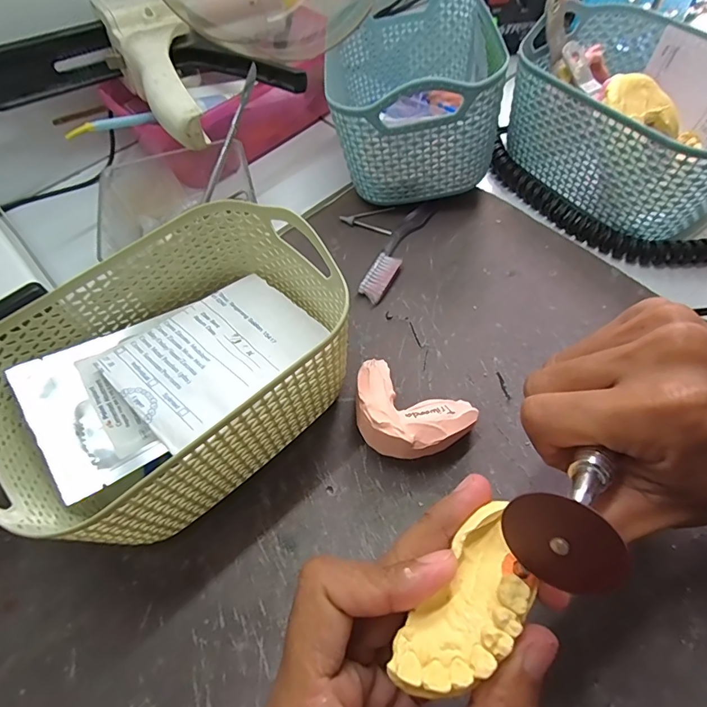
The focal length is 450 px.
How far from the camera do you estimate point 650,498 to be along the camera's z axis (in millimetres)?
158

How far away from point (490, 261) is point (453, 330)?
0.220 feet

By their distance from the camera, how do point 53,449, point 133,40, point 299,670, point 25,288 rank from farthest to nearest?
point 133,40 > point 25,288 > point 53,449 > point 299,670

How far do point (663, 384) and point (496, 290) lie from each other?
17.1 centimetres

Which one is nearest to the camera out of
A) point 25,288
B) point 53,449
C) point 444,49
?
point 53,449

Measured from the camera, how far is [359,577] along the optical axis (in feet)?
0.45

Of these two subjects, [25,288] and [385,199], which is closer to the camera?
[25,288]

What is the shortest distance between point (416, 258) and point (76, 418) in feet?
0.77

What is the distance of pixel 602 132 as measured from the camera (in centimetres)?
28.2

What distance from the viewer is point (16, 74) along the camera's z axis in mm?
313

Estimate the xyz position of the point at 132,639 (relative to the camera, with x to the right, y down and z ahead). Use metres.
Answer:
(-0.106, 0.137, 0.213)

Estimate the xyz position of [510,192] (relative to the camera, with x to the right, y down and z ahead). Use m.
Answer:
(0.124, -0.128, 0.355)

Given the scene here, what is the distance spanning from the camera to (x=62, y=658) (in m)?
0.21

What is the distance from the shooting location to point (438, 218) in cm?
34.3

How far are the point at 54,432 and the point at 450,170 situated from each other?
0.29 metres

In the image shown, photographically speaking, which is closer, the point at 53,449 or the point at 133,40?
the point at 53,449

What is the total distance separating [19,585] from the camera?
22.9 centimetres

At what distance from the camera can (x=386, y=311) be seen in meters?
0.30

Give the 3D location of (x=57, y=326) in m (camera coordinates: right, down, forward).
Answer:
(-0.151, -0.014, 0.228)

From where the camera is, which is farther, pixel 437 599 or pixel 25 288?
pixel 25 288

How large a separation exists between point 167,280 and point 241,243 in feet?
0.16

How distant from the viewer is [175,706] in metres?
0.20

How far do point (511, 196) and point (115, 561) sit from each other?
0.36m
